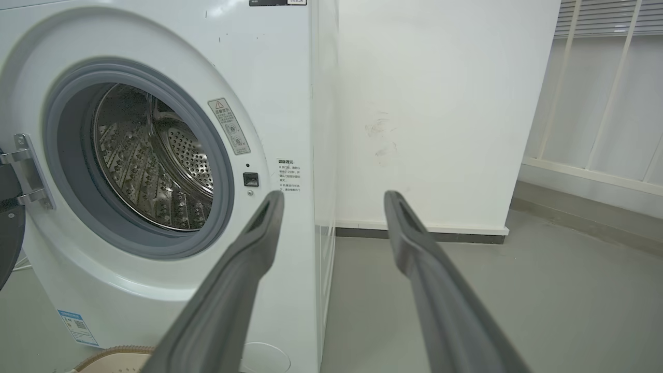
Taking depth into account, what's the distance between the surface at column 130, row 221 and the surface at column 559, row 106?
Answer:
176.8 cm
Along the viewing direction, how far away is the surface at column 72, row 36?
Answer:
33.7 cm
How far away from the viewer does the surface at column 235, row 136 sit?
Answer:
36.9 cm
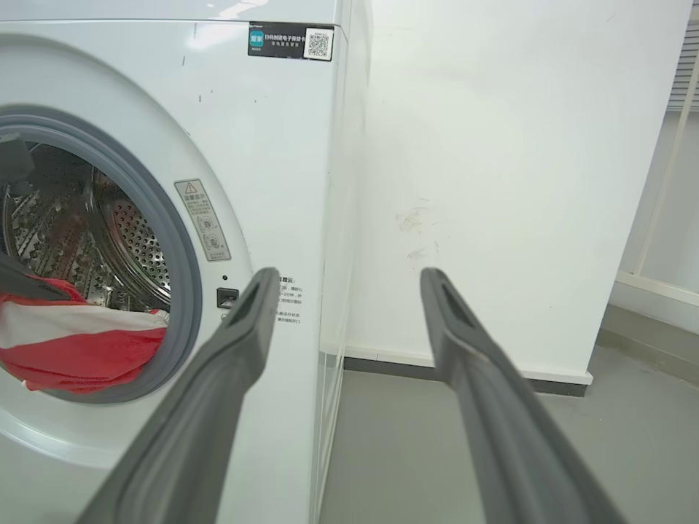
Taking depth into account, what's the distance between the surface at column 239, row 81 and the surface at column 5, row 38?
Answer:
22.6 cm
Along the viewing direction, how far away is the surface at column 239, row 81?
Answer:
28.5 cm
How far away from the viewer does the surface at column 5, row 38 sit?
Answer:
29.6 cm
